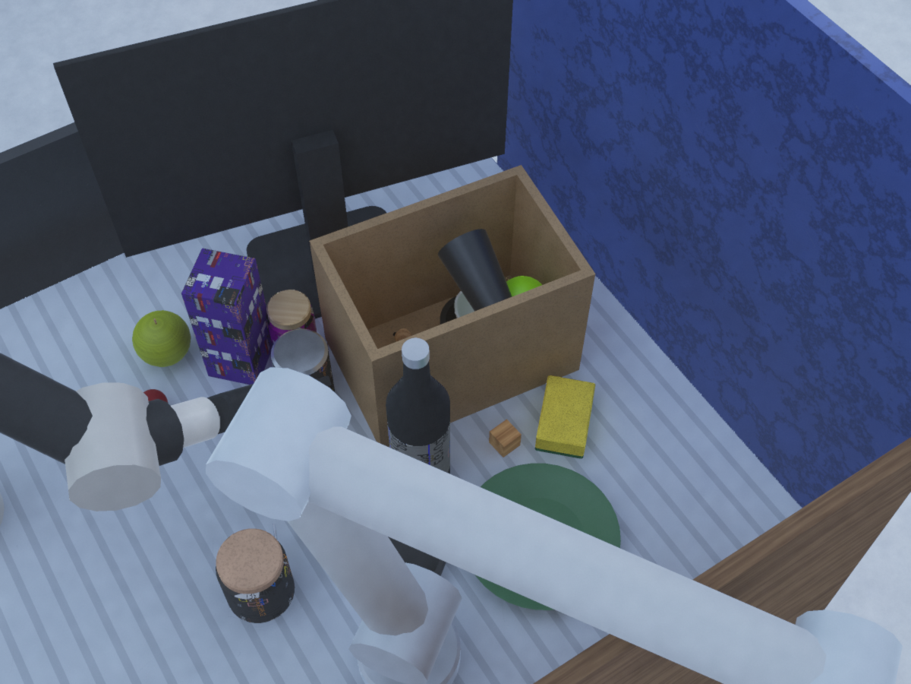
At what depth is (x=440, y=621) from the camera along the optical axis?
1262 mm

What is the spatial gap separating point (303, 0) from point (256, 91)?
7.013 ft

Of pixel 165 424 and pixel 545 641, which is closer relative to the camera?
pixel 165 424

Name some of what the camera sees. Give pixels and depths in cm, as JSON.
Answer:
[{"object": "sponge", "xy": [565, 416], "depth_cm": 152.3}, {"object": "block", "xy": [505, 438], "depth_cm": 151.1}]

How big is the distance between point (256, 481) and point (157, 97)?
1.852 ft

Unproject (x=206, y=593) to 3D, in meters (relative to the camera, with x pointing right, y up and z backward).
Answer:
(-0.308, -0.310, -1.423)

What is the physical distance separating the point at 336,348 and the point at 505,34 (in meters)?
0.470

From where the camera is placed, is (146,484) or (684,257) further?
(684,257)

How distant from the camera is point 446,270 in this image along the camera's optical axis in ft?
5.288

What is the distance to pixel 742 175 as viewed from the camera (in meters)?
1.472

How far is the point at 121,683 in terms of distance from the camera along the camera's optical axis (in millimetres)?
1360

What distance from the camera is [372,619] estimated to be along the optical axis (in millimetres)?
1206

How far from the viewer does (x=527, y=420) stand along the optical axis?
156.1 cm

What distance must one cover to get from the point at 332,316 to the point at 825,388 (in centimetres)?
65.9

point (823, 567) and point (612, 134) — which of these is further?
point (612, 134)

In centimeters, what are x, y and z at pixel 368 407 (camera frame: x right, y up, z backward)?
(-11.3, -8.5, -149.9)

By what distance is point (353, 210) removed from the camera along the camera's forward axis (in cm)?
175.3

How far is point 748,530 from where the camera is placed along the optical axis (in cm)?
147.2
